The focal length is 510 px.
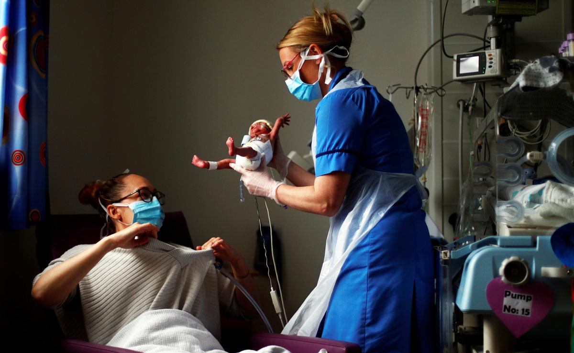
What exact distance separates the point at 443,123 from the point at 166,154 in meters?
1.57

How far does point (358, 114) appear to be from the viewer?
1.50 meters

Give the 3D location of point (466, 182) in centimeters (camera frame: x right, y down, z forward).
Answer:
(79, 3, 227)

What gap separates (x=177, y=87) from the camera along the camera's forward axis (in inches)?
116

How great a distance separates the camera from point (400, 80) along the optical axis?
2.92 m

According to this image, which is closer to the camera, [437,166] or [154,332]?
[154,332]

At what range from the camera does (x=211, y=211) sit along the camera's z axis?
2.97 meters

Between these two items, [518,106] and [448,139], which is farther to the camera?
[448,139]

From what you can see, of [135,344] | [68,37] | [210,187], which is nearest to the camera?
[135,344]

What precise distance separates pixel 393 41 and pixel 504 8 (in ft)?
2.18

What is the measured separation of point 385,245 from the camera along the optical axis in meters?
1.48

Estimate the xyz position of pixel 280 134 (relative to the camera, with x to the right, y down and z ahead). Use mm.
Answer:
(-40, -245, 2961)

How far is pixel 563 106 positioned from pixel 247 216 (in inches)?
70.5

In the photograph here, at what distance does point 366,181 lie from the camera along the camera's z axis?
1.55 meters

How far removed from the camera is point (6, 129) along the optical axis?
1827 mm

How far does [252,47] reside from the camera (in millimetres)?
2957

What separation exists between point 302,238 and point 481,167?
120 centimetres

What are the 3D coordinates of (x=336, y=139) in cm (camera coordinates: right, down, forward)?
(14, -11, 147)

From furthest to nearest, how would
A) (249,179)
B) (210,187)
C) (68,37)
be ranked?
(210,187) → (68,37) → (249,179)

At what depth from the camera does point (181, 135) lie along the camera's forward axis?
116 inches

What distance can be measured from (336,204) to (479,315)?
1.90ft

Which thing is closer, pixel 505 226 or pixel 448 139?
pixel 505 226

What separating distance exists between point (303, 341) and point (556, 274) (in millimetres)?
713
